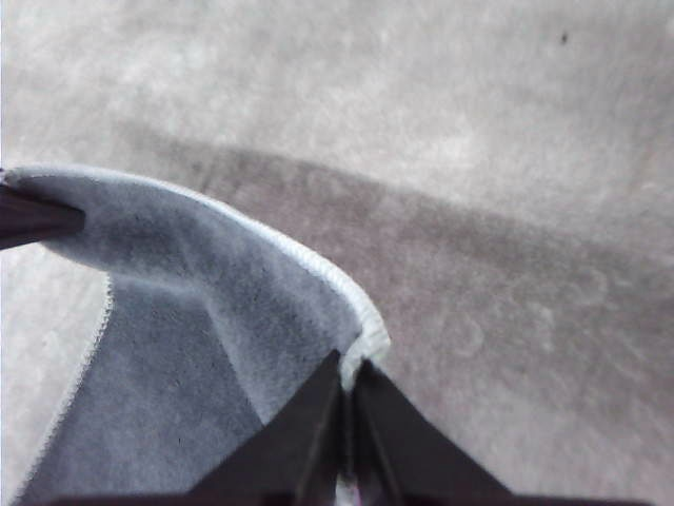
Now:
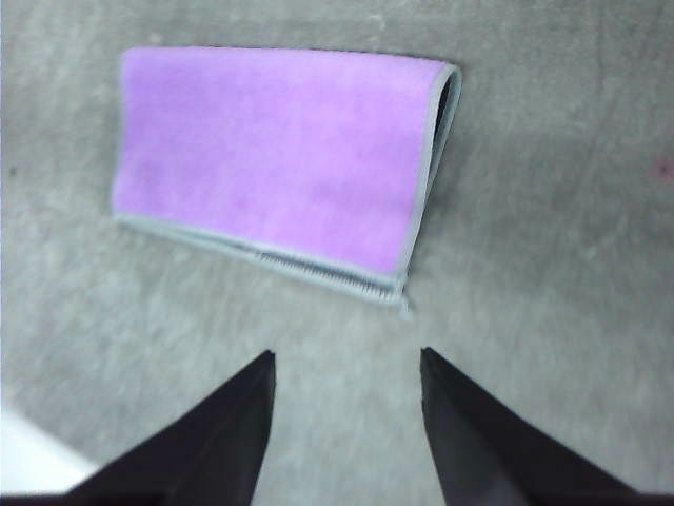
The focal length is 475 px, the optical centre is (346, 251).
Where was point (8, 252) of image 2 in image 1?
out of view
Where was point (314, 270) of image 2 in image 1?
out of view
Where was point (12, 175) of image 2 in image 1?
out of view
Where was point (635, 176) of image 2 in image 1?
out of view
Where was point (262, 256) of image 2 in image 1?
out of view
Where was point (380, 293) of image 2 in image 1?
out of view
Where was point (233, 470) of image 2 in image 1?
on the gripper
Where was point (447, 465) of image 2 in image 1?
on the gripper
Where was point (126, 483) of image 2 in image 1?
on the gripper
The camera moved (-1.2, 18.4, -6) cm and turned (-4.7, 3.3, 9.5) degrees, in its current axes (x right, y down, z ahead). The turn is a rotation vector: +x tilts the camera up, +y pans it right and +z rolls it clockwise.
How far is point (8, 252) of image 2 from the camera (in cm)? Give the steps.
Match in image 1: out of view, so can't triangulate
Estimated depth ≈ 39.9 cm
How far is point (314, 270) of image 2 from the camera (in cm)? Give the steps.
Match in image 1: out of view, so can't triangulate
Estimated depth ≈ 27.1 cm
